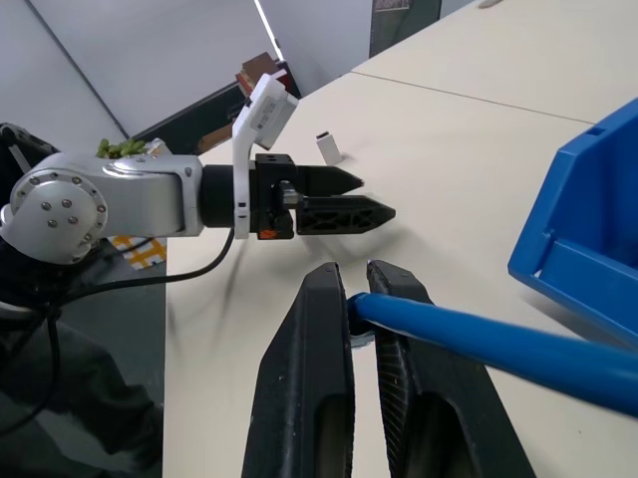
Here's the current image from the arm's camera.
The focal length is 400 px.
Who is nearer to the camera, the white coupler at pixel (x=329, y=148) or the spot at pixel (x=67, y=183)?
the spot at pixel (x=67, y=183)

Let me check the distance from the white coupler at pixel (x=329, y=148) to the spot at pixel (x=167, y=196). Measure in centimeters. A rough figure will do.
about 21 cm

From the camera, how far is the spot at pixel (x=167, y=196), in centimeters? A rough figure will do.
about 27 cm

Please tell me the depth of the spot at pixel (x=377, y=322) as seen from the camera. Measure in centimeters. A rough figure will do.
about 7 cm

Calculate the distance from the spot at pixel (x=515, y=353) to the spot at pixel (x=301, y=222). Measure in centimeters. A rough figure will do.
about 22 cm

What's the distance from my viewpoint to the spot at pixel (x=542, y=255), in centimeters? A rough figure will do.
about 17 cm

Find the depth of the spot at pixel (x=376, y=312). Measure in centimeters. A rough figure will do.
about 7 cm

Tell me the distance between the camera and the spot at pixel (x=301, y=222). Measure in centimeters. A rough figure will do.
about 26 cm

